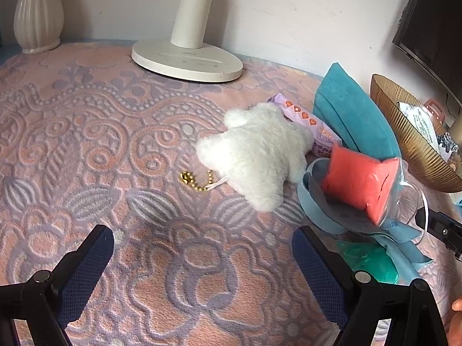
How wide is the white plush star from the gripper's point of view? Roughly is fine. Probably around 82 mm.
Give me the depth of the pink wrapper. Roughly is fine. I'd say 195 mm.
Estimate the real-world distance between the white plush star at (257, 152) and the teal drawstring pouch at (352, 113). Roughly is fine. roughly 100 mm
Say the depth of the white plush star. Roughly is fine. I'd estimate 163 mm.
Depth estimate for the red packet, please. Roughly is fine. Looks like 146 mm.
